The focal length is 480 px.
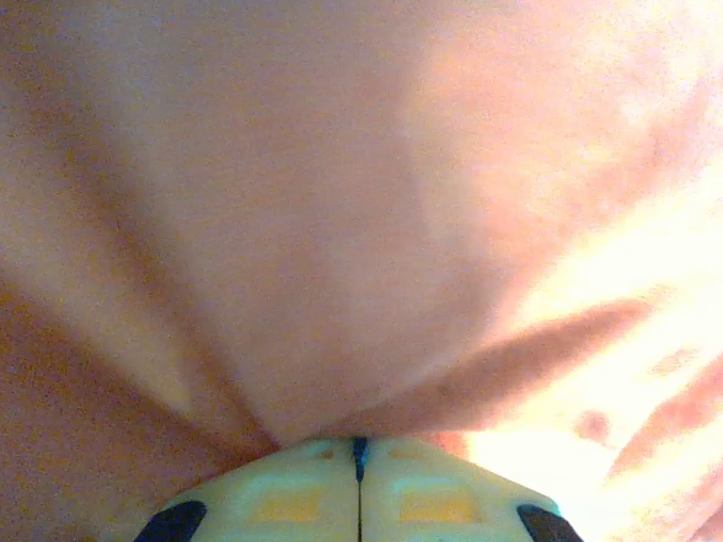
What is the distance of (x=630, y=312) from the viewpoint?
104 millimetres

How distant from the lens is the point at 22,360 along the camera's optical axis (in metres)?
0.061

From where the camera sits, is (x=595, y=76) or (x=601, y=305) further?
(x=601, y=305)

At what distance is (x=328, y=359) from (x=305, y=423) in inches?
0.56

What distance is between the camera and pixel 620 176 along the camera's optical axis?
3.26 inches

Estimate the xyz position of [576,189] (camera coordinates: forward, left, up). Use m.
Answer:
(0.081, -0.036, 0.014)

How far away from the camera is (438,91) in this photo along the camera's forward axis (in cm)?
6.3

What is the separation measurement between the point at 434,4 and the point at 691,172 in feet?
0.205

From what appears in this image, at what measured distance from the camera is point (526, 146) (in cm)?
7.3

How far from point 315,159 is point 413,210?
0.018m

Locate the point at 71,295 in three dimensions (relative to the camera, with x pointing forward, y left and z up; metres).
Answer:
(0.060, 0.037, -0.003)

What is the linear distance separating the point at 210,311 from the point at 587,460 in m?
0.107

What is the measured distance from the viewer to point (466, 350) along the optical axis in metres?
0.092

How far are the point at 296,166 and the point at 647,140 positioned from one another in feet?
0.198

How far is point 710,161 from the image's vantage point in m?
0.089

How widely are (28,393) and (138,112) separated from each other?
4.2cm

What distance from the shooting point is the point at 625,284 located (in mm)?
98

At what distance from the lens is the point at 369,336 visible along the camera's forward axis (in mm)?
81

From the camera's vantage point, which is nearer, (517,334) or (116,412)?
(116,412)

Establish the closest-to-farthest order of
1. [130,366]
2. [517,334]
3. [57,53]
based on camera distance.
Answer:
[57,53], [130,366], [517,334]

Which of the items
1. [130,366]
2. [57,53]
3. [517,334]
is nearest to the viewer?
[57,53]

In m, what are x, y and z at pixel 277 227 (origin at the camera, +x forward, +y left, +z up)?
(0.065, 0.011, 0.006)

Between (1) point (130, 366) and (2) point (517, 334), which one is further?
(2) point (517, 334)
